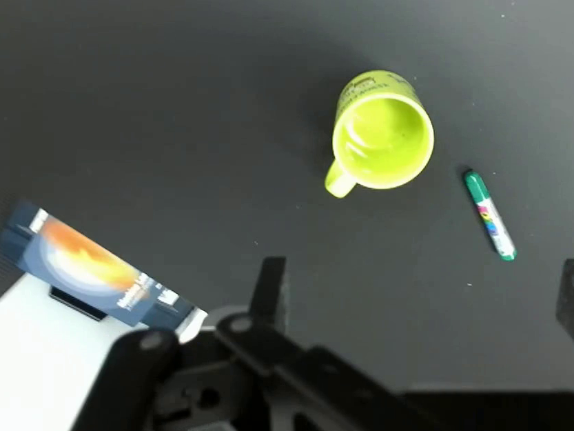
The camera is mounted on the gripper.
Can you tell me which is farther away, the spot at (180, 367) or the spot at (165, 34)?
the spot at (165, 34)
Does the gap between the lens and the spot at (200, 244) exceed 10 inches? Answer yes or no.
yes
Checking: how far is the spot at (200, 244) from the spot at (298, 199), in inches? Roughly is fine.
5 inches
Does the spot at (143, 321) or the spot at (276, 141) sit farther from the camera?
the spot at (143, 321)
